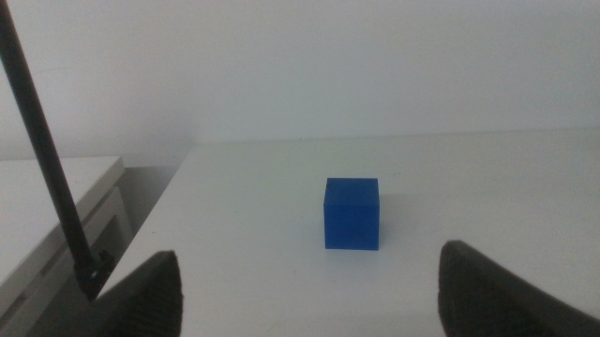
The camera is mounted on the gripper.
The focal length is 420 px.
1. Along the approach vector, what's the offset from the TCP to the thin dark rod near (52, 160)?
29.1 centimeters.
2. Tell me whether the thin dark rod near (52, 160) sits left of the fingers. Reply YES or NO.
YES.
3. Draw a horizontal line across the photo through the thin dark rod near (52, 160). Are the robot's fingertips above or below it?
Below.
